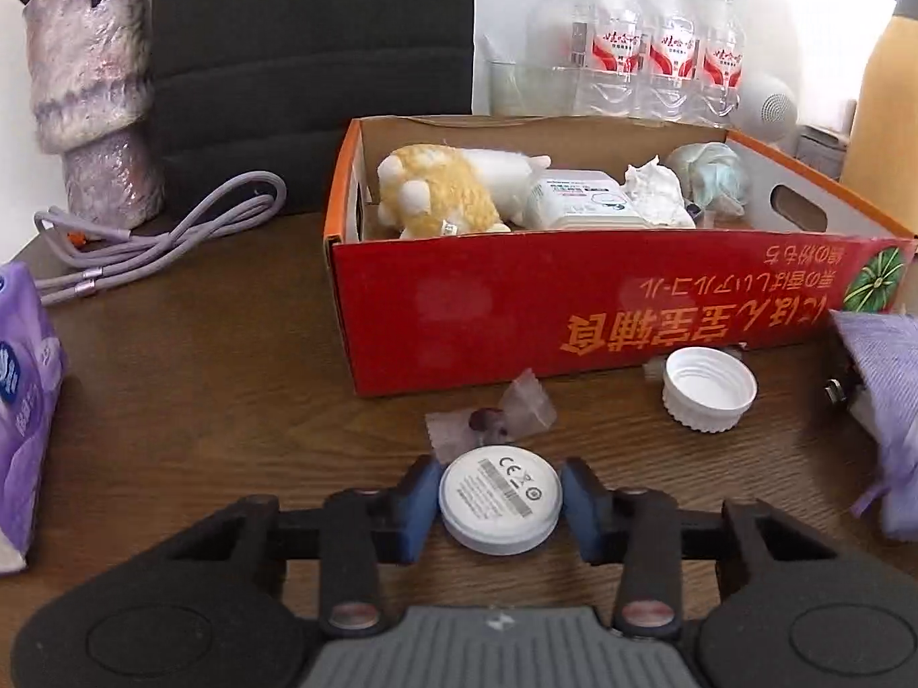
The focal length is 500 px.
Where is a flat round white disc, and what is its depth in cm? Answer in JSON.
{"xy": [499, 504], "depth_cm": 14.6}
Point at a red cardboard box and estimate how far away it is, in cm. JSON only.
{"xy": [572, 312], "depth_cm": 19.3}
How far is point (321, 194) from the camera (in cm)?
36.1
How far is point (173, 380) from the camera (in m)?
0.201
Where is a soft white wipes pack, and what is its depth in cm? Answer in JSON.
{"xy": [582, 206], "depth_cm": 26.9}
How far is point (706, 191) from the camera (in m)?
0.348
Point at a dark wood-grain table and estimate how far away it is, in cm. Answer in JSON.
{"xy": [235, 379], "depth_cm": 20.6}
